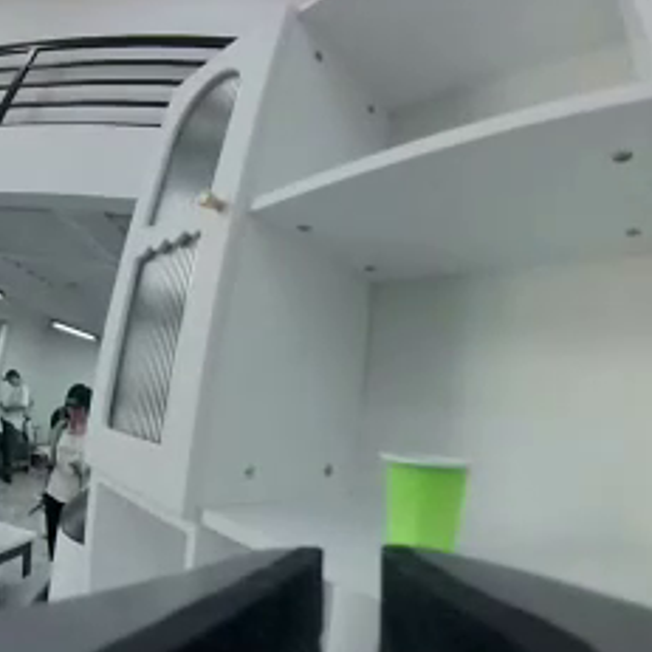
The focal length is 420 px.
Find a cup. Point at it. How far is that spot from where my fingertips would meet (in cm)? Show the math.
Where the fingertips would meet: at (329, 527), depth ≈ 10.7 cm
Cup: at (427, 500), depth ≈ 29.5 cm
Forward = object depth − fingertip depth = 29.5 − 10.7 = 18.8 cm
Right of the fingertips ≈ 5.9 cm
Down from the fingertips ≈ 7.3 cm
Distance = √(forward² + right² + down²) = √(18.8² + 5.9² + 7.3²) = 21.0 cm
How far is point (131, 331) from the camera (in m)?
0.551
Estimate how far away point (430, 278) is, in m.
0.570
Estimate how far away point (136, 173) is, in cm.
204.6
